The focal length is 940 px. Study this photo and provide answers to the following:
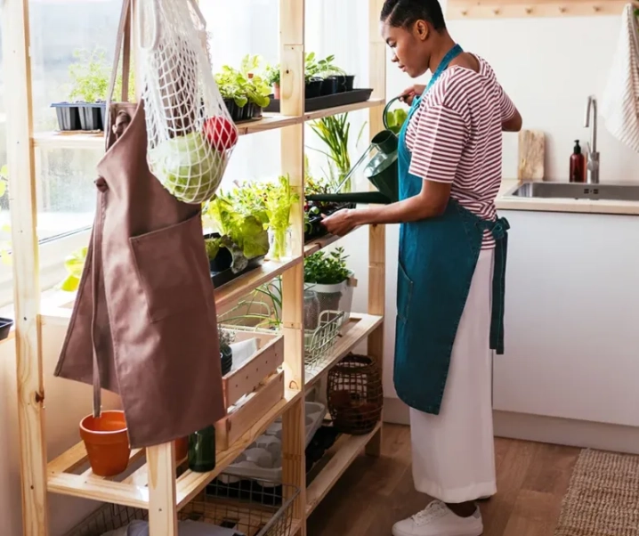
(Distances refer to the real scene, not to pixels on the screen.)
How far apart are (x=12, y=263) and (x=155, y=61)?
24.1 inches

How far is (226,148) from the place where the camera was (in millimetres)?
1708

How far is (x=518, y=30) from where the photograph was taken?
3.68 meters

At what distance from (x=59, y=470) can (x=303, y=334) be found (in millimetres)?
775

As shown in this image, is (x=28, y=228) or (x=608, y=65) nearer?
(x=28, y=228)

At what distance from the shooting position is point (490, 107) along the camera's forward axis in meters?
2.45

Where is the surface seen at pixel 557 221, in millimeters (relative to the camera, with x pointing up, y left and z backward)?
(162, -823, -3258)

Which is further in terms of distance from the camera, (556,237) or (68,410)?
(556,237)

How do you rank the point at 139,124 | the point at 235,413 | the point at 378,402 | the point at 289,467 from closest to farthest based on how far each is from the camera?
the point at 139,124 → the point at 235,413 → the point at 289,467 → the point at 378,402

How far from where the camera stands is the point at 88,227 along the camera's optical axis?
2562 millimetres

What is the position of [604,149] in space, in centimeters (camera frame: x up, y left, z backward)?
(46, -111, -366)

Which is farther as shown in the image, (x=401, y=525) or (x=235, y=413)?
(x=401, y=525)

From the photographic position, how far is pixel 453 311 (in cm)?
258

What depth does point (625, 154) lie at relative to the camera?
12.0ft

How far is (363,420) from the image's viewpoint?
10.4ft

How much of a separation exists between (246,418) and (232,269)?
1.21ft

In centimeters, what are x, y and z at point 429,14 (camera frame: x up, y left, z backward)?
(66, -29, -246)

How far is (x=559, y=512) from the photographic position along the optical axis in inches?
116

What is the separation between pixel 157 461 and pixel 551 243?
1.89 meters

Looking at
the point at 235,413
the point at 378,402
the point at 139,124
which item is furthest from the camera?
the point at 378,402

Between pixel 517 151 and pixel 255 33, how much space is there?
1186 millimetres

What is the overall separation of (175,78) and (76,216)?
99 centimetres

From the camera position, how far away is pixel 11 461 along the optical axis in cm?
213
